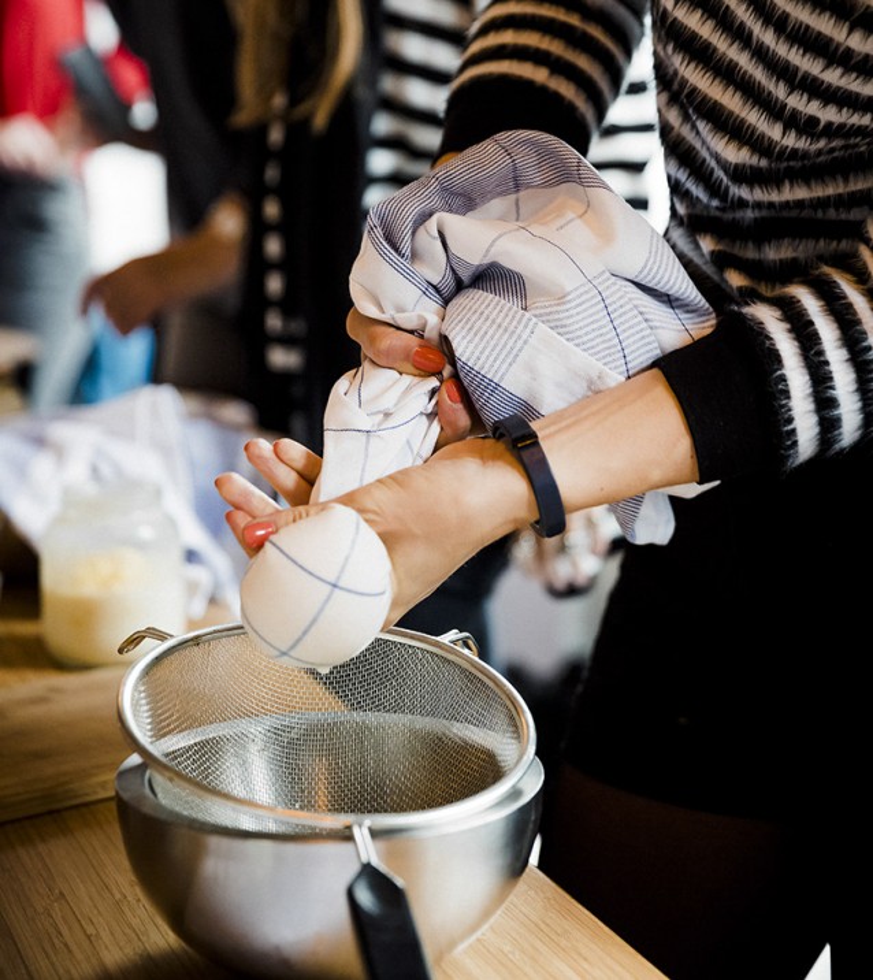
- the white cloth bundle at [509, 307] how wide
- Around 195 mm
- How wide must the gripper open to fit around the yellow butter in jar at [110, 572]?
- Around 107 mm
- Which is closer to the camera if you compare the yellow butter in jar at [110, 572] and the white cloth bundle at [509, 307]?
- The white cloth bundle
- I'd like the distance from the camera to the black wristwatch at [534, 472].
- Around 819 mm
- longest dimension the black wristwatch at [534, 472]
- Around 62 mm
